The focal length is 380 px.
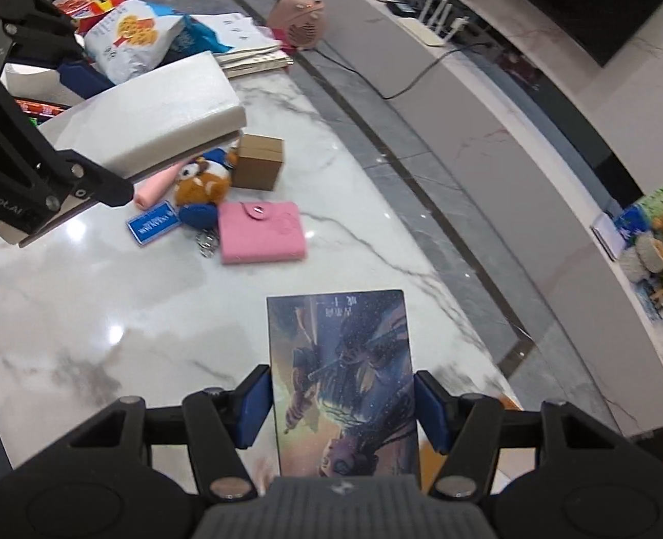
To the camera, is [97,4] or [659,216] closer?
[97,4]

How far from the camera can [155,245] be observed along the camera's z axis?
1.326 feet

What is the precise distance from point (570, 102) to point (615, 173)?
30.6cm

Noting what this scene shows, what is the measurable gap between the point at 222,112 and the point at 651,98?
53.56 inches

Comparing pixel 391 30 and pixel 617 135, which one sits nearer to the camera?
pixel 617 135

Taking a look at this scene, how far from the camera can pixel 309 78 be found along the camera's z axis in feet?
4.446

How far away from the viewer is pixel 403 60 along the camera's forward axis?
129.2 centimetres

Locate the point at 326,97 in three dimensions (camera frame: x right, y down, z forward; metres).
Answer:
(-0.023, -0.633, 1.323)

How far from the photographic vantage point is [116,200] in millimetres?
172

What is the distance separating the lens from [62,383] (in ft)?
0.969

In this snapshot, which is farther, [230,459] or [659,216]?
[659,216]

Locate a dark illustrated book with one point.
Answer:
[346,380]

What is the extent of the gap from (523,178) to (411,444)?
1237 mm

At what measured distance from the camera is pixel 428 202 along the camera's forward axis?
1231mm

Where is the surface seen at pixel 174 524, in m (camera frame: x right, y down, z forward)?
(-0.024, 0.037, 0.044)

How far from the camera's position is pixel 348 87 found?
1.401m

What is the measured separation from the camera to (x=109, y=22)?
0.405 m

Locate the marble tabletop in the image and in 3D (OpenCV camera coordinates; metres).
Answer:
[94, 325], at (-0.242, 0.054, 0.336)

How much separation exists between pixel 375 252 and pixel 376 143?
87.8 centimetres
